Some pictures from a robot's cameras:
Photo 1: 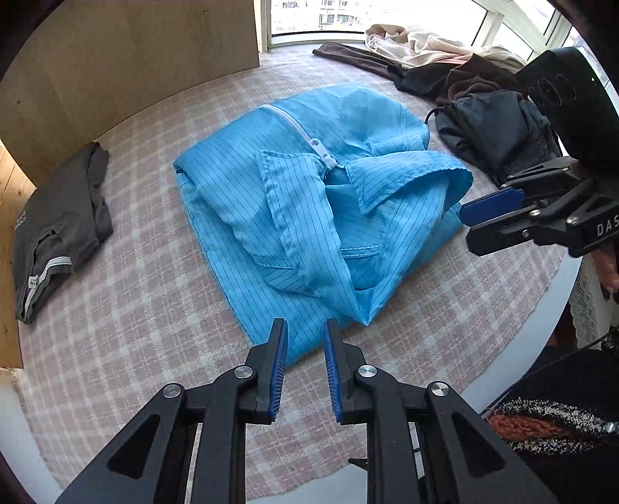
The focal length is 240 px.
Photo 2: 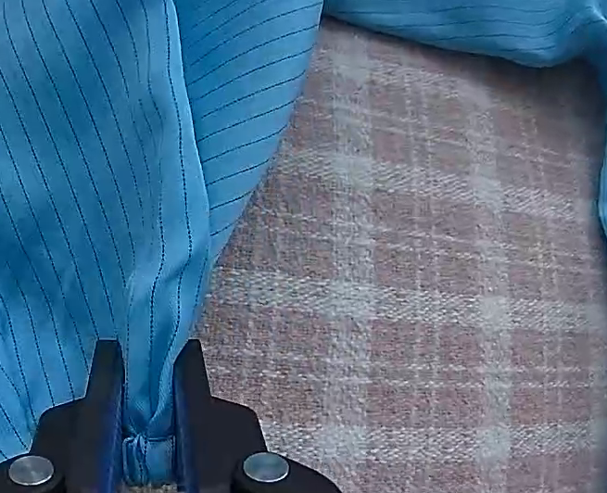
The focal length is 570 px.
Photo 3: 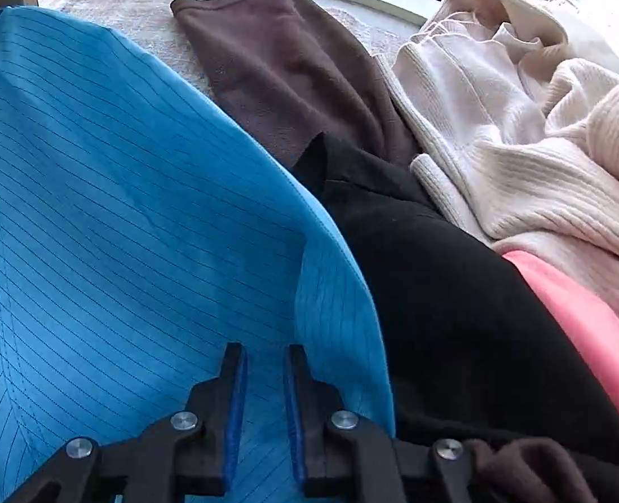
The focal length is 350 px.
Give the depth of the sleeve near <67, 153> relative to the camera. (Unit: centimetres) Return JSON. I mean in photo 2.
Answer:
{"estimate_cm": 13.7}
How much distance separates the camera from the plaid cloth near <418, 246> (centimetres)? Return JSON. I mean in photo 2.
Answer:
{"estimate_cm": 20.6}
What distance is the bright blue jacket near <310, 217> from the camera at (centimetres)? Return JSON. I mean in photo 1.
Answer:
{"estimate_cm": 17.4}
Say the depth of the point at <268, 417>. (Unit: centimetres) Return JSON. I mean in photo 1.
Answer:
{"estimate_cm": 6.3}
